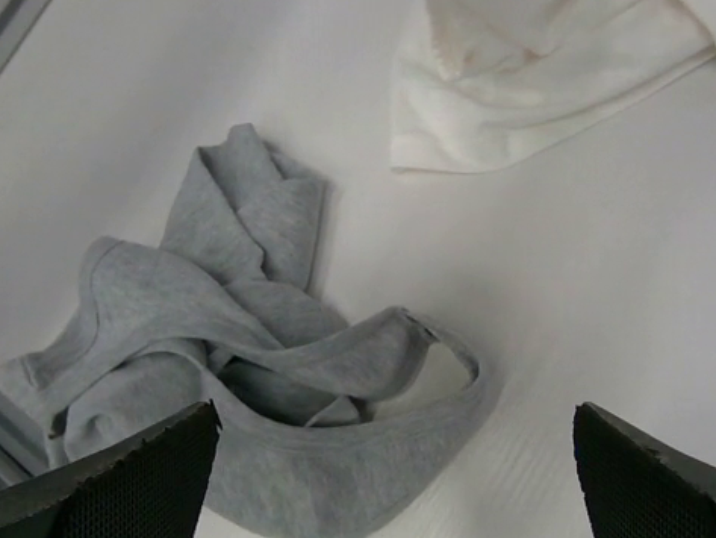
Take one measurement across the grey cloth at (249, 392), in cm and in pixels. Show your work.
True size ≈ 22.6 cm
Edge pixels: (111, 239), (373, 530)
Apparent size = √((373 − 111)² + (530 − 239)²) = 392 px
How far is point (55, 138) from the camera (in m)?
0.466
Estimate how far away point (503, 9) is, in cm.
27.6
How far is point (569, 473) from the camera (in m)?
0.291
